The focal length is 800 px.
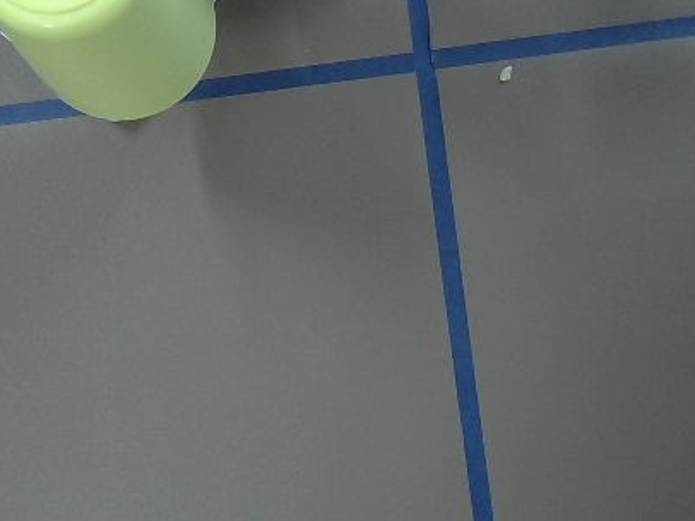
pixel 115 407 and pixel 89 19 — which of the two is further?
pixel 115 407

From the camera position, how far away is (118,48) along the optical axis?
0.260 m

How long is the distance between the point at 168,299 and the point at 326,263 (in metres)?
0.080

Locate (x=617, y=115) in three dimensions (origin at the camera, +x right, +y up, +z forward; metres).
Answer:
(0.133, 0.071, 0.394)

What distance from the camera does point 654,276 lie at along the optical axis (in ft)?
1.285

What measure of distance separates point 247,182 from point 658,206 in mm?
202

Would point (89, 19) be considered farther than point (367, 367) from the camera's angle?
No

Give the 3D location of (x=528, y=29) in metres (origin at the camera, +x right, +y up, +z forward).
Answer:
(0.089, 0.113, 0.396)

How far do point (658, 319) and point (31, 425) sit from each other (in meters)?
0.313

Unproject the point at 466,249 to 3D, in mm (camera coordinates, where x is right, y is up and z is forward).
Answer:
(59, 5, 392)

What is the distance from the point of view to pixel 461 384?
0.390m

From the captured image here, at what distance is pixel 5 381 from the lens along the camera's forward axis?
0.391 metres

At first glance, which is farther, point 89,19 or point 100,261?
point 100,261

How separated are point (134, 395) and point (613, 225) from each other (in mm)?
250

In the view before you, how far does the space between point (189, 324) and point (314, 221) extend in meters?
0.080

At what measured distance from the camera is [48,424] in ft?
1.281

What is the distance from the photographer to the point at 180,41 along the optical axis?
286 millimetres

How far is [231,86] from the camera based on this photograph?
0.396 metres

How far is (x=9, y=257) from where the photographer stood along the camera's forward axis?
393 mm

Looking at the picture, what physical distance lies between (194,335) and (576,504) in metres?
0.205

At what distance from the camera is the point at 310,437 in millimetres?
390
